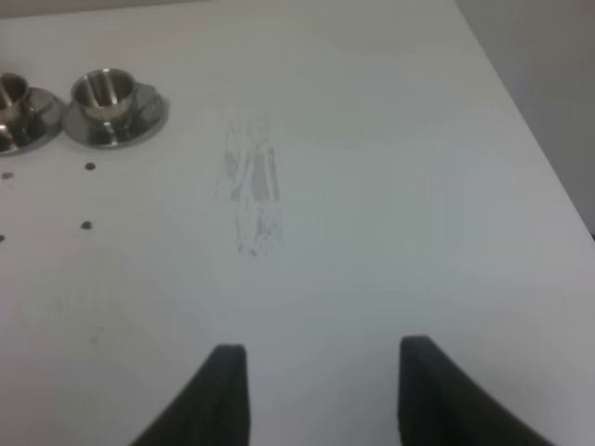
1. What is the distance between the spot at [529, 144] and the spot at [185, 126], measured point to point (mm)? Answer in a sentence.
The spot at [185, 126] lies at a distance from the spot at [529, 144] of about 321 mm.
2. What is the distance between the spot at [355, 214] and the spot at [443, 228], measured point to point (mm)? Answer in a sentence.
The spot at [443, 228] lies at a distance from the spot at [355, 214] of about 72 mm.
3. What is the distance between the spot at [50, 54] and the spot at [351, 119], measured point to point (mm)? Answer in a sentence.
The spot at [351, 119] lies at a distance from the spot at [50, 54] of about 342 mm.
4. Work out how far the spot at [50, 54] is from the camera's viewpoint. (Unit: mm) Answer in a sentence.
The depth of the spot at [50, 54] is 620 mm.
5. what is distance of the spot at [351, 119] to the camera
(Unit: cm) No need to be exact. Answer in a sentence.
The camera is separated from the spot at [351, 119] by 54 cm.
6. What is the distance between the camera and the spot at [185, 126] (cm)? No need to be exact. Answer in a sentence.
The camera sees the spot at [185, 126] at a depth of 54 cm.
